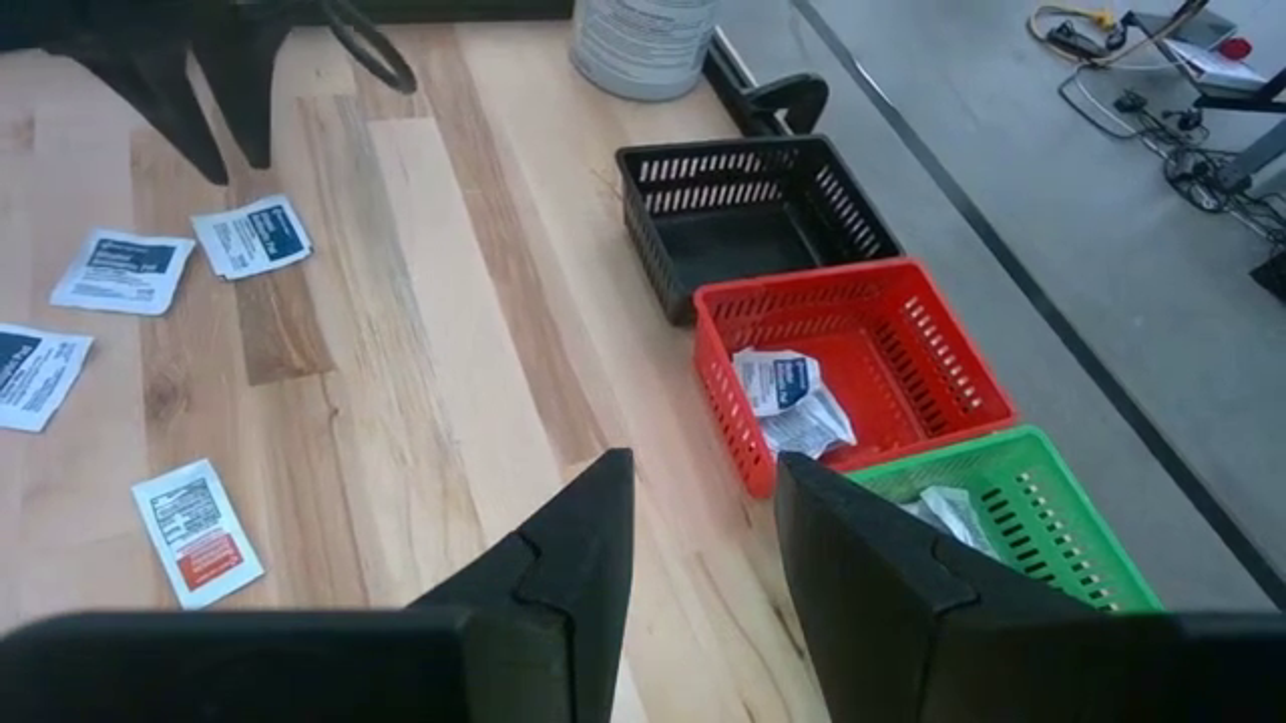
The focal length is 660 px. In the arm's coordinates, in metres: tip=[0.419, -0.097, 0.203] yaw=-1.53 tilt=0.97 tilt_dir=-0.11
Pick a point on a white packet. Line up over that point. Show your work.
White packet: at (211, 565)
Going straight down, the gripper lands at: (561, 676)
Error right in the picture ~ -0.151 m
Error up in the picture ~ 0.035 m
Picture right, in the arm's axes = (cos(yaw), sin(yaw)) = (cos(-1.53), sin(-1.53)) = (0.041, -0.999)
Picture up, in the arm's axes = (-sin(yaw), cos(yaw)) = (0.999, 0.041)
Move = error right * picture right + error up * picture up = -0.151 * (0.041, -0.999) + 0.035 * (0.999, 0.041) = (0.029, 0.152) m
Target = tip + move = (0.419, -0.097) + (0.029, 0.152) = (0.448, 0.055) m
Length of the move = sqrt(0.029**2 + 0.152**2) = 0.155 m
Lined up to begin with (within 0.02 m)? 0.155 >= 0.02, so no
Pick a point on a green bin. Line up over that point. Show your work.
Green bin: at (1051, 539)
Going straight down, the gripper lands at: (561, 676)
Error right in the picture ~ 0.247 m
Error up in the picture ~ 0.068 m
Picture right, in the arm's axes = (cos(yaw), sin(yaw)) = (cos(-1.53), sin(-1.53)) = (0.041, -0.999)
Picture up, in the arm's axes = (-sin(yaw), cos(yaw)) = (0.999, 0.041)
Move = error right * picture right + error up * picture up = 0.247 * (0.041, -0.999) + 0.068 * (0.999, 0.041) = (0.078, -0.244) m
Target = tip + move = (0.419, -0.097) + (0.078, -0.244) = (0.497, -0.341) m
Length of the move = sqrt(0.078**2 + (-0.244)**2) = 0.256 m
Lined up to begin with (within 0.02 m)? 0.256 >= 0.02, so no
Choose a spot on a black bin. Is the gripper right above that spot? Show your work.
Black bin: at (748, 207)
Going straight down, the gripper lands at: (561, 676)
Error right in the picture ~ 0.107 m
Error up in the picture ~ 0.303 m
Picture right, in the arm's axes = (cos(yaw), sin(yaw)) = (cos(-1.53), sin(-1.53)) = (0.041, -0.999)
Picture up, in the arm's axes = (-sin(yaw), cos(yaw)) = (0.999, 0.041)
Move = error right * picture right + error up * picture up = 0.107 * (0.041, -0.999) + 0.303 * (0.999, 0.041) = (0.307, -0.094) m
Target = tip + move = (0.419, -0.097) + (0.307, -0.094) = (0.726, -0.191) m
Length of the move = sqrt(0.307**2 + (-0.094)**2) = 0.321 m
Lined up (within 0.02 m)? 0.321 >= 0.02, so no
